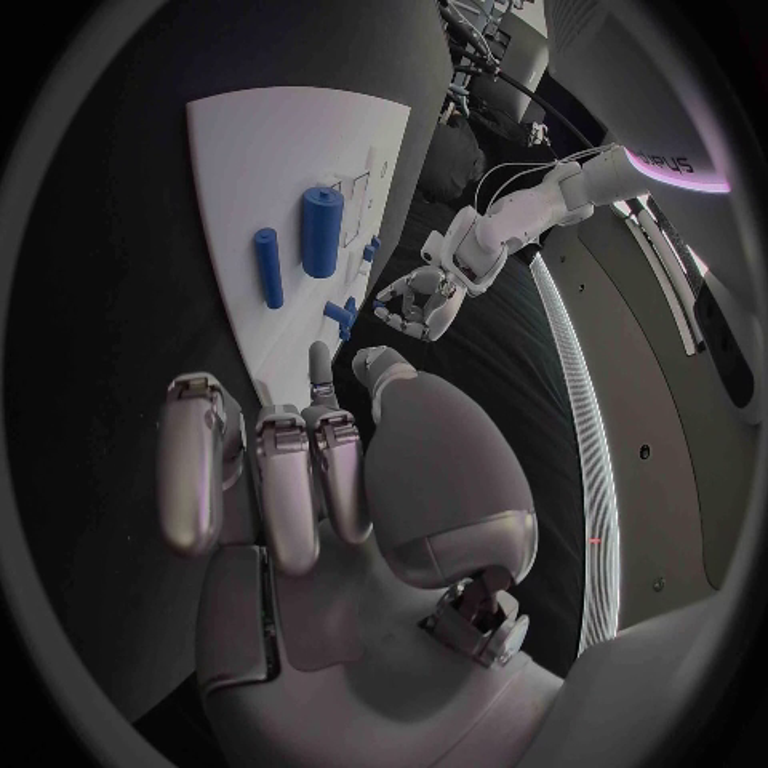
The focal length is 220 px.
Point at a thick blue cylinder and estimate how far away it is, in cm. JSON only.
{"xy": [320, 207], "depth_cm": 13.5}
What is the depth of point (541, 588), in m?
0.669
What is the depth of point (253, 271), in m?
0.126
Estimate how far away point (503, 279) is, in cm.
184.3
